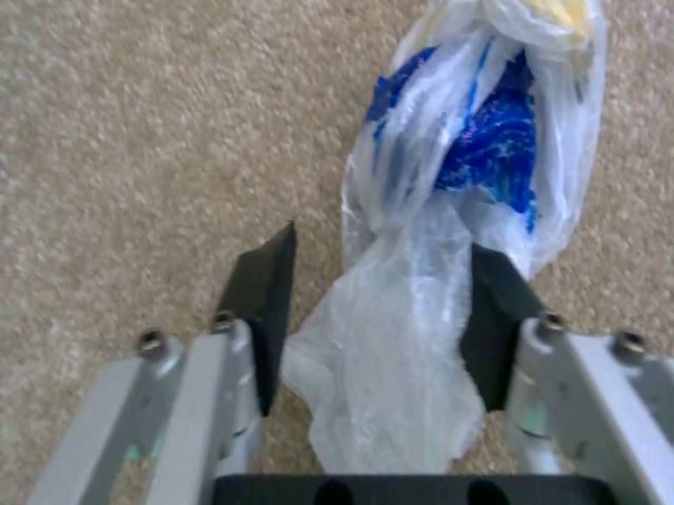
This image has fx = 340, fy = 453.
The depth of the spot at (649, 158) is 15cm.
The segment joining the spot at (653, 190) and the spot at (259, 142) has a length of 17cm.
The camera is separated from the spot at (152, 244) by 14cm.
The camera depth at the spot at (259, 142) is 15cm.
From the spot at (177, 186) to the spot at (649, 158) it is 20cm.
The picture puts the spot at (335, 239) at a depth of 14cm.
